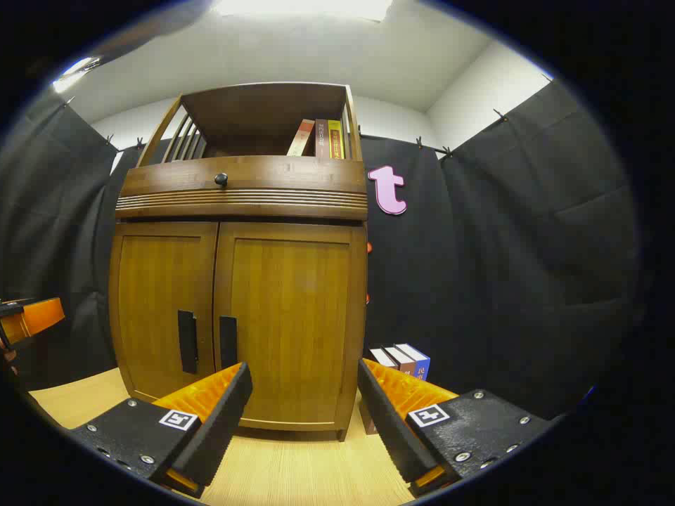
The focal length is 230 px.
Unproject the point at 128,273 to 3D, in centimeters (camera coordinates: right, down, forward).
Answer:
(-44.9, 4.9, 32.9)

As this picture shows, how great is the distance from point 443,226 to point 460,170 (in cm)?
44.7

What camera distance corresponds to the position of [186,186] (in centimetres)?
37.6

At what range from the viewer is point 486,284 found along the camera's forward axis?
91.0 centimetres

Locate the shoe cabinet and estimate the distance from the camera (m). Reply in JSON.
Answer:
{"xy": [239, 309], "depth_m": 0.375}

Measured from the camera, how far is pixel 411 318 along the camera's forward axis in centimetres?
93.9

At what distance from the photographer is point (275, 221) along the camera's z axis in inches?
16.46

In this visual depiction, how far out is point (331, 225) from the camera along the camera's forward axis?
0.43m

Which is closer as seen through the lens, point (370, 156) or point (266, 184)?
point (266, 184)

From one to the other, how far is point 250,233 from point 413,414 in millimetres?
405

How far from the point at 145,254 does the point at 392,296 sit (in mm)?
900

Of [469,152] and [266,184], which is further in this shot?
[469,152]

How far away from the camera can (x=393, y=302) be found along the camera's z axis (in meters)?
0.94

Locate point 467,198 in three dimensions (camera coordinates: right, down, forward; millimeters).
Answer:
(730, -336, 1065)

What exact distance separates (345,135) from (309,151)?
137 mm

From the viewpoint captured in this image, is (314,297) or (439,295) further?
(439,295)

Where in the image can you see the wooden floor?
[295, 470]

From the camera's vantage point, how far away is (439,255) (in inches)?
40.31

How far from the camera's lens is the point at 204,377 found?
336mm
